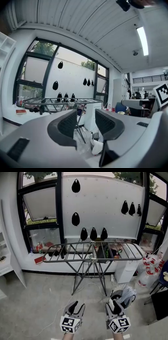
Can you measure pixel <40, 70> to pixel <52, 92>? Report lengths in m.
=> Around 0.72 m.
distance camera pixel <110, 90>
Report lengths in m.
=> Around 2.21 m.
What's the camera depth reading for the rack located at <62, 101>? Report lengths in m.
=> Around 1.36 m.
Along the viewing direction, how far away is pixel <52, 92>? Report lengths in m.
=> Around 1.24 m.
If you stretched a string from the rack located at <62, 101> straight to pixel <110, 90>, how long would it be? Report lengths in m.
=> Around 2.13 m.
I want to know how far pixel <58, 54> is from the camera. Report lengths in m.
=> Around 1.40 m.
